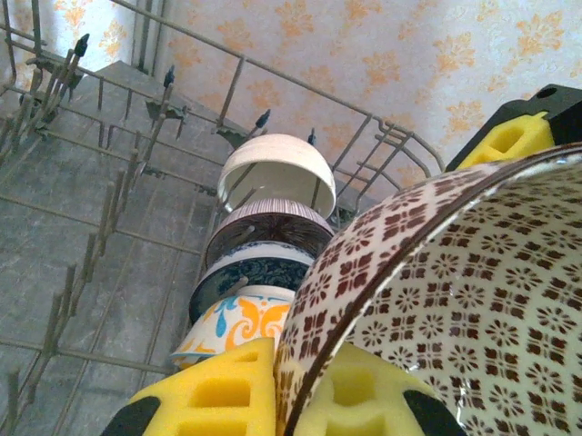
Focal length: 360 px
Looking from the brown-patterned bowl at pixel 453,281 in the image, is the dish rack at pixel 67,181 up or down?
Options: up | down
up
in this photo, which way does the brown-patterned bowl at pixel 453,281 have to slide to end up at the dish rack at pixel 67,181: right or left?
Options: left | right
left
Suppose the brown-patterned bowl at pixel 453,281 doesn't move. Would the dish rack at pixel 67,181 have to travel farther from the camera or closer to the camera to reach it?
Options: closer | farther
closer
